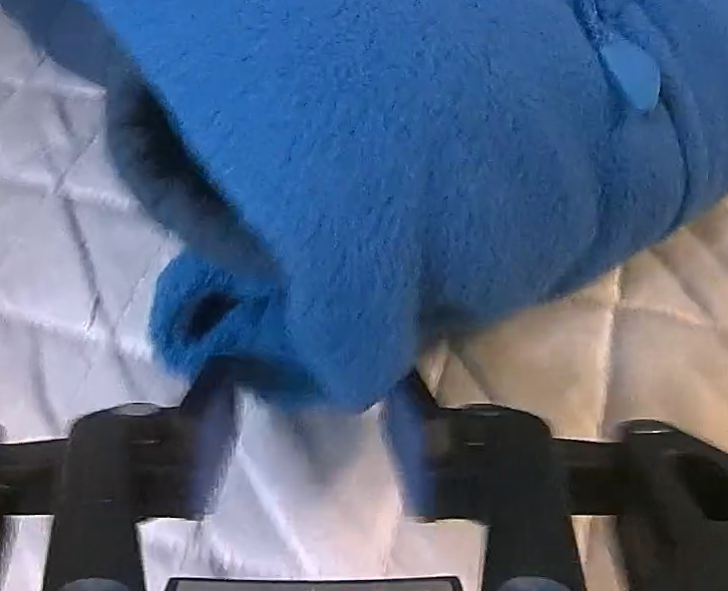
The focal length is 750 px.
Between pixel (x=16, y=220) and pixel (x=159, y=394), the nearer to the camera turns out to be pixel (x=159, y=394).
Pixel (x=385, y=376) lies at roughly 0.123 m from the camera.
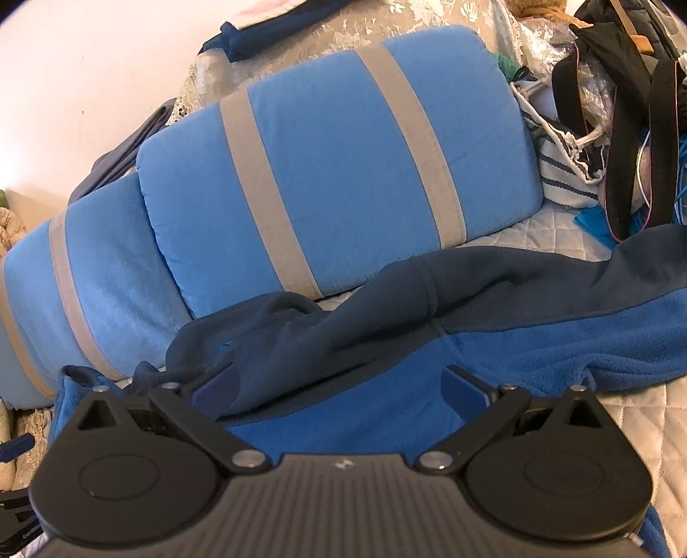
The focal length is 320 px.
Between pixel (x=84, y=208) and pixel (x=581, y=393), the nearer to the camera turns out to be pixel (x=581, y=393).
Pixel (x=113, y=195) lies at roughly 0.350 m from the camera.
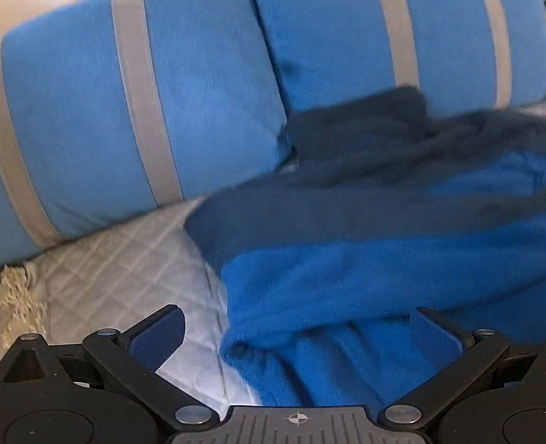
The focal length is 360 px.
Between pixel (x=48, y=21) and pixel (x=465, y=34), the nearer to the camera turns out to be pixel (x=48, y=21).
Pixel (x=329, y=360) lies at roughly 0.249 m from the camera.
